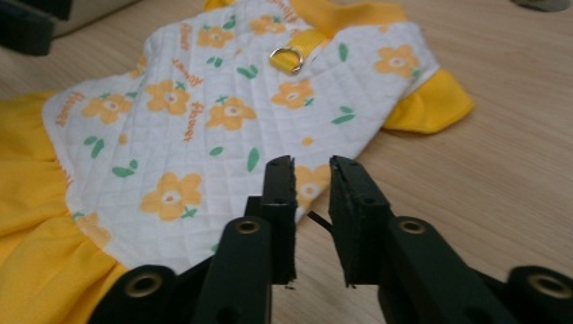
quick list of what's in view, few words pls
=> Floral garment with metal ring, black gripper, wood-look surface, partial dark objects at the edges
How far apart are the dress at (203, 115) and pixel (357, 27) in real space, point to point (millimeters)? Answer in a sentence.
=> The dress at (203, 115) and pixel (357, 27) sit about 129 millimetres from each other.
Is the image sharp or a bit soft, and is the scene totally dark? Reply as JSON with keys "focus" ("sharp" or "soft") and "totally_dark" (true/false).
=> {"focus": "soft", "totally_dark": false}
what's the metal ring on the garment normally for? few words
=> Clipping on a leash
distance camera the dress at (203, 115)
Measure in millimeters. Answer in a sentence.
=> From the lens, the dress at (203, 115) is about 182 millimetres away.
